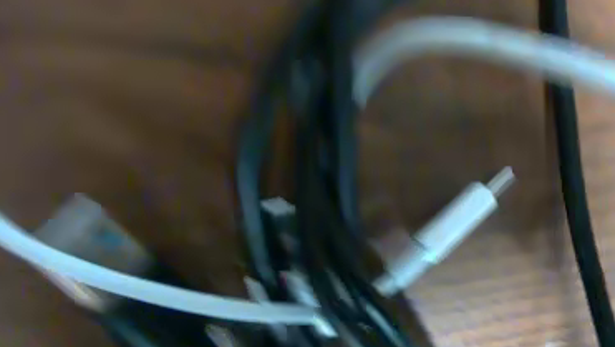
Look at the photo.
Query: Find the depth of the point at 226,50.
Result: 0.098m.
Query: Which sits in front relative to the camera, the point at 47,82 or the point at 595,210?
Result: The point at 47,82.
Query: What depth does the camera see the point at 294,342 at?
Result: 0.100m.
